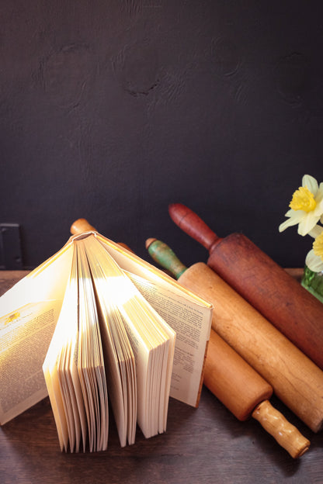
**Is the wooden rolling pin at (238, 386)'s width under 0.02 m? True or false?**
False

**For my lab report, what is the width of the rolling pin handle at (281, 429)?**
Around 0.024 m across.

**How much does the yellowed page at (91, 356) measure along its longest side?**
Approximately 0.217 m.

**Report the depth value at the wooden rolling pin at (238, 386).**
The wooden rolling pin at (238, 386) sits about 0.721 m away.

